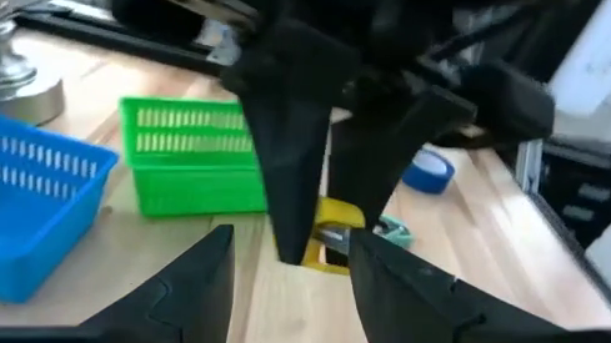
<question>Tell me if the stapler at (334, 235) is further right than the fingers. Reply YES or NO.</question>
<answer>YES</answer>
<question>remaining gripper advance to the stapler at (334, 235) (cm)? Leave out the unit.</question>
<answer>2.7</answer>
